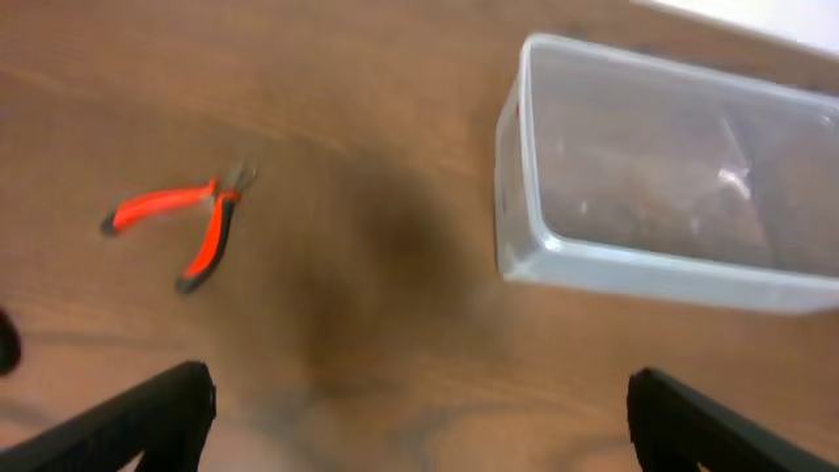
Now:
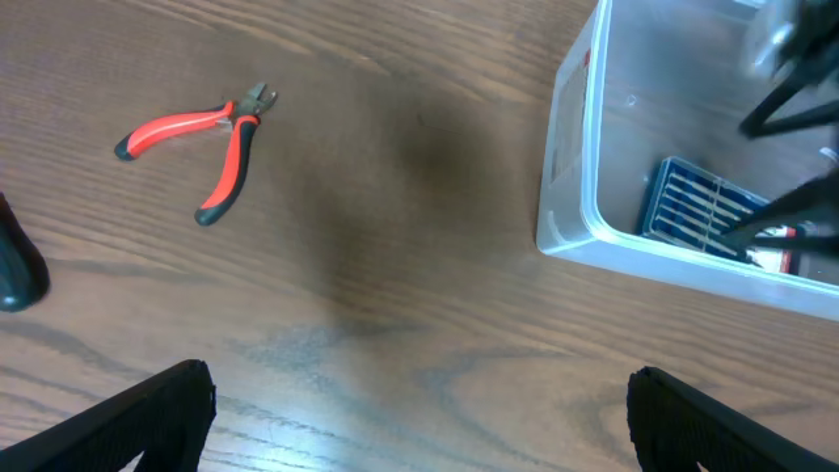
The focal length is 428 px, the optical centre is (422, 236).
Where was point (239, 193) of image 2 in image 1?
[219, 262]
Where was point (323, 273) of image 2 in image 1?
[297, 336]
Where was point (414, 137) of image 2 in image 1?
[382, 208]
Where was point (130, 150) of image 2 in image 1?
[116, 223]
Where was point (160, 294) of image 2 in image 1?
[135, 363]
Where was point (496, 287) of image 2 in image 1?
[463, 344]
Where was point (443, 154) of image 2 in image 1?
[409, 223]
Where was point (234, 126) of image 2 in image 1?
[216, 201]
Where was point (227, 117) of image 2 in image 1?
[210, 193]
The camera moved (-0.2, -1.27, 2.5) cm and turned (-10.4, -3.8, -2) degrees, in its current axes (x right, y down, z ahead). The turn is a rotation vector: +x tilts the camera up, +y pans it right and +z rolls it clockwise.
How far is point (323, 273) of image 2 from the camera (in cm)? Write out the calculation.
In image 1: (297, 336)
Lens distortion: small
With the camera's turn undone = (297, 336) rotated by (10.4, 3.8, 2) degrees = (328, 252)
Parallax in y = 252 - 273 = -21 px
Pixels from centre = 252 - 236 = 16 px
Depth = (focal length · move down - pixels from centre · move ahead) / parallax = (428 · (-1.27) - 16 · 2.5) / (-21) = (-543.56 - 40) / (-21) = -583.56 / (-21) = 27.8 cm
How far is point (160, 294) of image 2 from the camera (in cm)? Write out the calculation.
In image 1: (135, 363)
Lens distortion: small
With the camera's turn undone = (135, 363) rotated by (10.4, 3.8, 2) degrees = (180, 270)
Parallax in y = 270 - 294 = -24 px
Pixels from centre = 270 - 236 = 34 px
Depth = (focal length · move down - pixels from centre · move ahead) / parallax = (428 · (-1.27) - 34 · 2.5) / (-24) = (-543.56 - 85) / (-24) = -628.56 / (-24) = 26.2 cm
